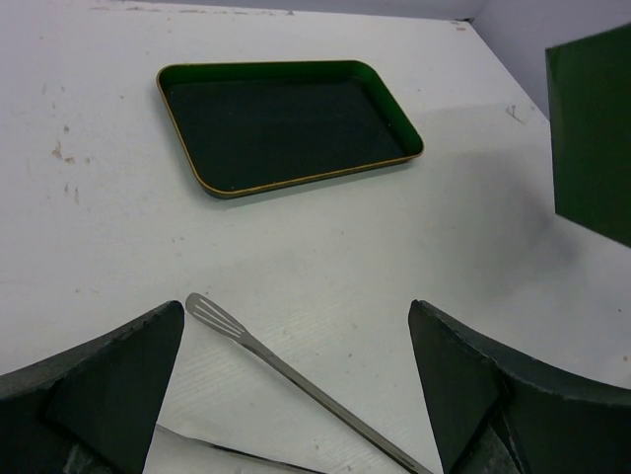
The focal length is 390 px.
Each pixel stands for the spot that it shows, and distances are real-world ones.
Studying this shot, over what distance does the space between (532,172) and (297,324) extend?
494 mm

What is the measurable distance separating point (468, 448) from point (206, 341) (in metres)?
0.268

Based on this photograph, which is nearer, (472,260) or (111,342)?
(111,342)

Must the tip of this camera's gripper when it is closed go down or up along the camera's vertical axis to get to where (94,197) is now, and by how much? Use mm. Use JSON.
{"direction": "up", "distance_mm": 64}

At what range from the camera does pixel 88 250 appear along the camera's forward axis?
0.325m

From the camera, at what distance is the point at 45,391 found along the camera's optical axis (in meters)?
0.070

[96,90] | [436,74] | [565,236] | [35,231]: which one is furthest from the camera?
[436,74]

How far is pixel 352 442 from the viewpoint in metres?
0.326

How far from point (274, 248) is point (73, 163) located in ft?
0.670

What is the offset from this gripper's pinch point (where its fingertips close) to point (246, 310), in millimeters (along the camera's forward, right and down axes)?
(201, -60, 39)

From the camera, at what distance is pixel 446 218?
0.500 metres

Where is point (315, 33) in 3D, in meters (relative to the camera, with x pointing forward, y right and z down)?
(0.595, -0.009, -0.322)

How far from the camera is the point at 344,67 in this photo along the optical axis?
552 millimetres

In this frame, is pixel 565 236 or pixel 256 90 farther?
pixel 565 236

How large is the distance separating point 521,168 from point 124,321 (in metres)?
0.602

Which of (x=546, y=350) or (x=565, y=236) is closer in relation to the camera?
(x=546, y=350)

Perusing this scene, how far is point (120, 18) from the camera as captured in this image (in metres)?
0.463

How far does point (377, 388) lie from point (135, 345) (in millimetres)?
293

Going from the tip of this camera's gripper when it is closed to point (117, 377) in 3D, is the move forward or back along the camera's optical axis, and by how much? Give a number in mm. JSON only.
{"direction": "back", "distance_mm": 52}

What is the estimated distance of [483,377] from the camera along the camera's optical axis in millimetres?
86

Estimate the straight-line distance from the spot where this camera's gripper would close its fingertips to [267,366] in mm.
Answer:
206

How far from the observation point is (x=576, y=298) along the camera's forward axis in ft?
1.694

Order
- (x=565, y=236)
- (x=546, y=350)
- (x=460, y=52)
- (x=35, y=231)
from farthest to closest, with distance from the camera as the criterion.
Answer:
1. (x=460, y=52)
2. (x=565, y=236)
3. (x=546, y=350)
4. (x=35, y=231)

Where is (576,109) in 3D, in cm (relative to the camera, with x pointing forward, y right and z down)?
(40.2, 26.9, -13.9)

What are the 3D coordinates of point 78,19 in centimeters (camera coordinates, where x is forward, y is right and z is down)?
(43.9, -28.1, -25.5)

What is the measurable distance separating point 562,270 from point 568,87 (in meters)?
0.254

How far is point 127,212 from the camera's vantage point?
1.156 feet
